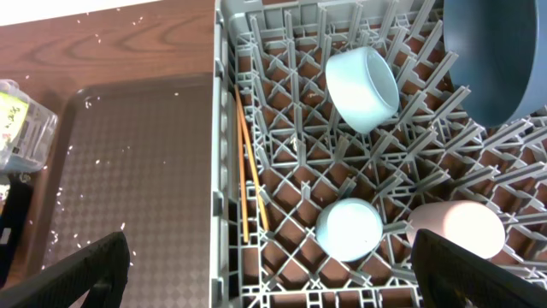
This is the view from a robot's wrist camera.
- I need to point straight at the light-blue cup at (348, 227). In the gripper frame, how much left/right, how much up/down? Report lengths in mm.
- right 80 mm and down 120 mm
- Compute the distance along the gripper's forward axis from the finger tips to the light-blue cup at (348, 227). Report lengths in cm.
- approximately 15.9 cm
